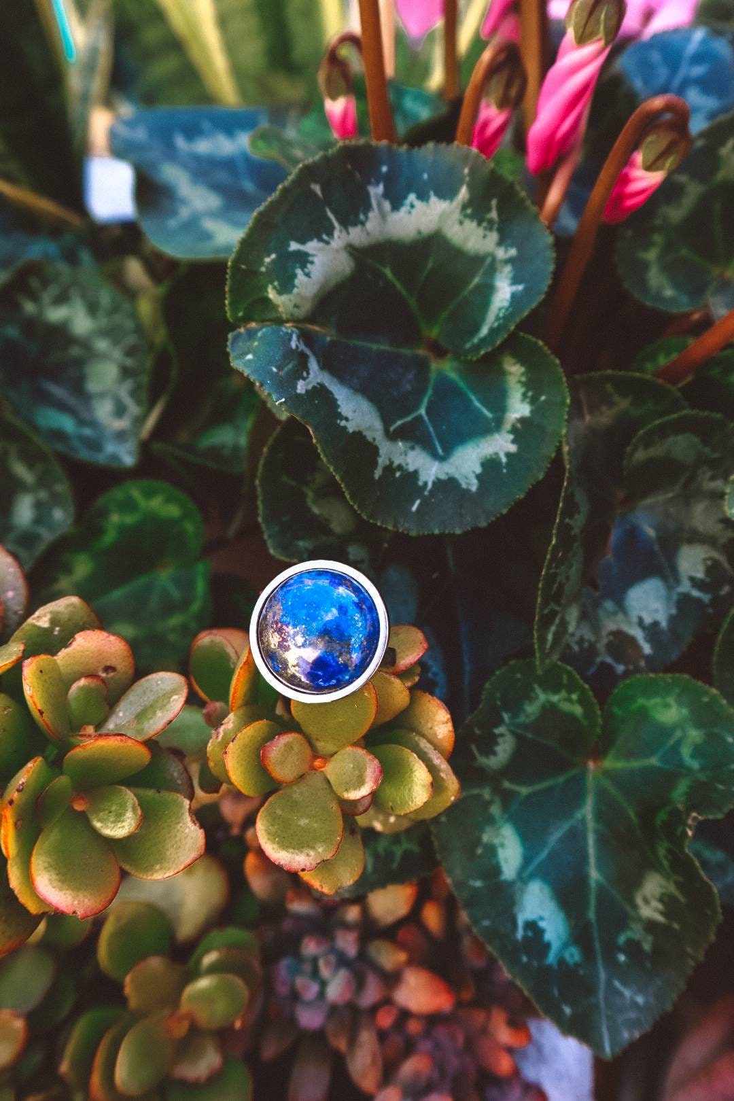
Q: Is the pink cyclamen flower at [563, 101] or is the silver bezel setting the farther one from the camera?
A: That's the pink cyclamen flower.
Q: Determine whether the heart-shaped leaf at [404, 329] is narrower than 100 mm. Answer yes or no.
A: yes
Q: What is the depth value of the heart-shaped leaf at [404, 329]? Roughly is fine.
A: Somewhere near 177 mm.
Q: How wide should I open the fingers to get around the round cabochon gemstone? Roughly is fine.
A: Somewhere near 18 mm.
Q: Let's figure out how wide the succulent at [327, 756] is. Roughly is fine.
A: Around 40 mm, I'd say.
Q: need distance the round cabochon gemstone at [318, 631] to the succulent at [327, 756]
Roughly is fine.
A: My estimate is 20 mm.
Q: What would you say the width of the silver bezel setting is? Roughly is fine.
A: 20 mm wide.
